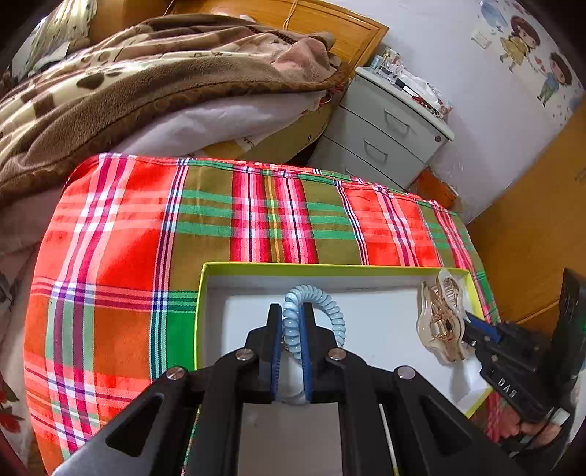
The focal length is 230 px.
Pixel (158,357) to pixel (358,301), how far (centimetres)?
About 14.7 centimetres apart.
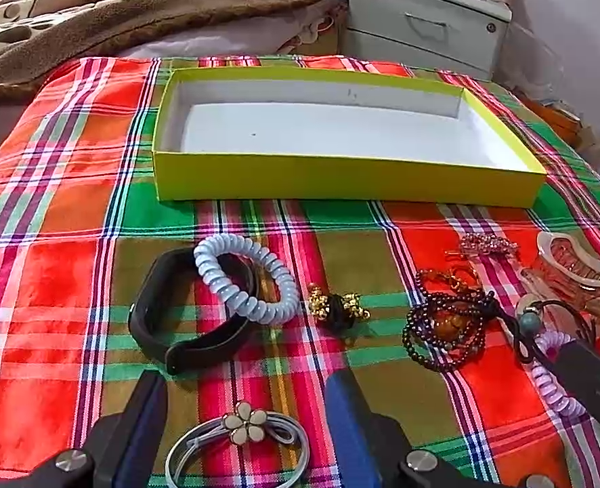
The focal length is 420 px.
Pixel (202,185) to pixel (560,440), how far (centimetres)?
About 23.6 centimetres apart.
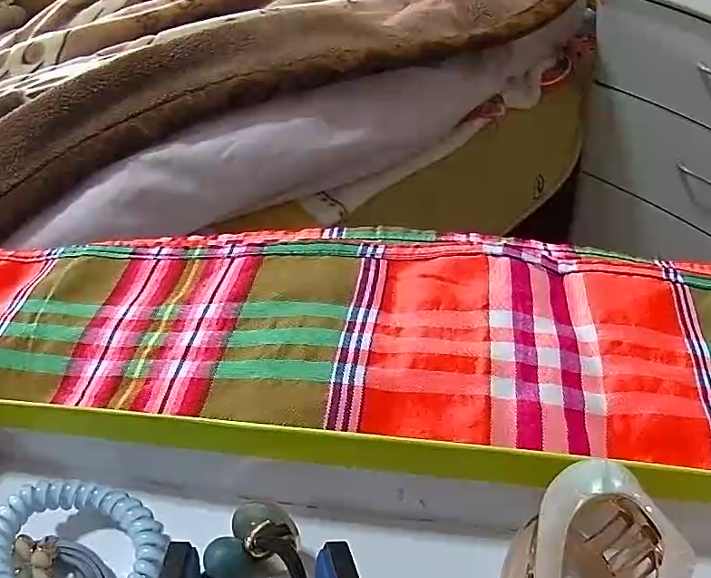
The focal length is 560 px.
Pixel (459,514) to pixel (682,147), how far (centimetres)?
About 68.2 centimetres apart.
